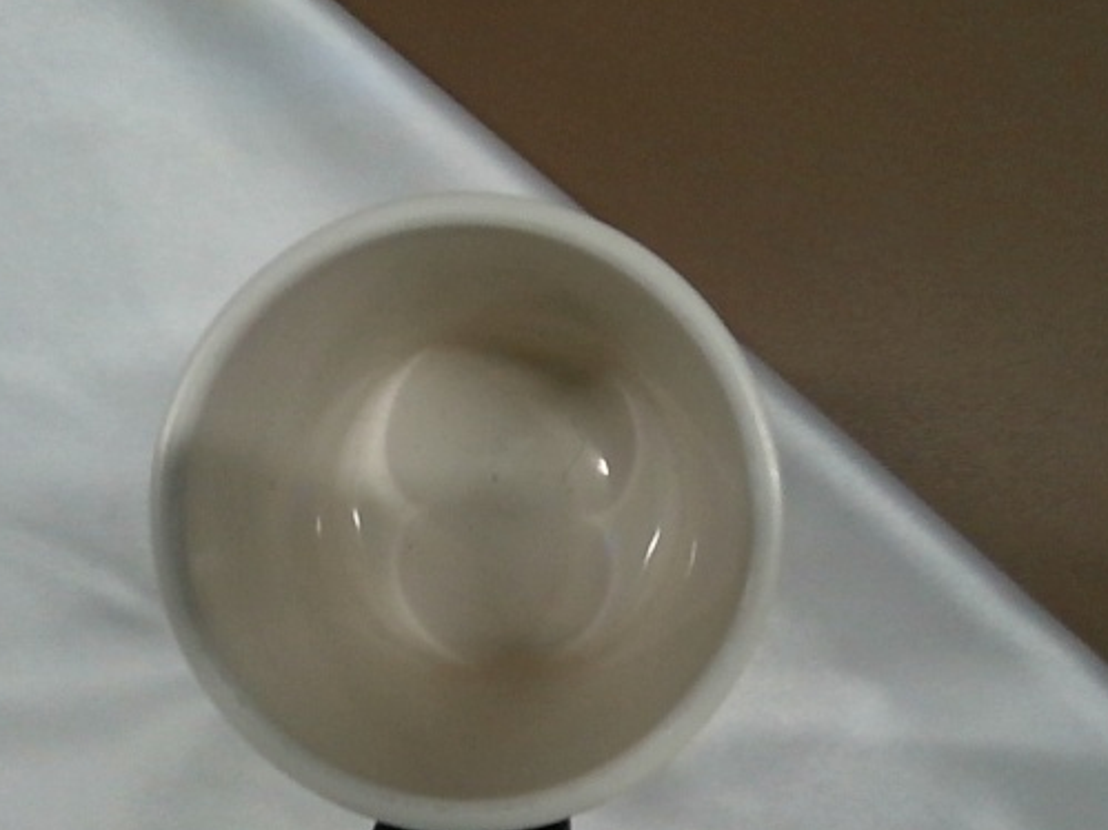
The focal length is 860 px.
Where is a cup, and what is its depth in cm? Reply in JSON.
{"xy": [467, 480], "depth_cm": 18.5}
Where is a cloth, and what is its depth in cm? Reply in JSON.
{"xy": [76, 143], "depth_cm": 26.8}
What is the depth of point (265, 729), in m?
0.127
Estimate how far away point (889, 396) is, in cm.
26.4
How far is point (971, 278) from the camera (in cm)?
26.1
